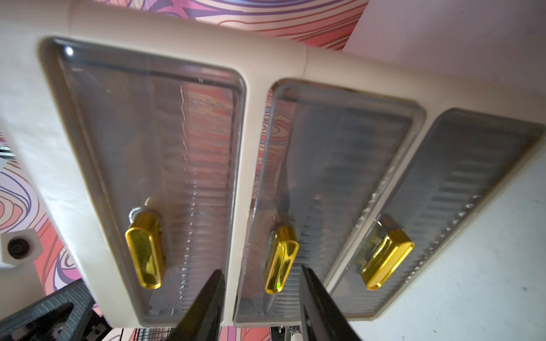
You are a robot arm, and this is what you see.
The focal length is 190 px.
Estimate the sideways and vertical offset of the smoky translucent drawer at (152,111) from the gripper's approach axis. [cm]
left 4.4 cm, up 7.3 cm
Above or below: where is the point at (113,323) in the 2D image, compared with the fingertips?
below
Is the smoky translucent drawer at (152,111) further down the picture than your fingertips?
no
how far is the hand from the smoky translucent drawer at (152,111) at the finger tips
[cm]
8.7 cm
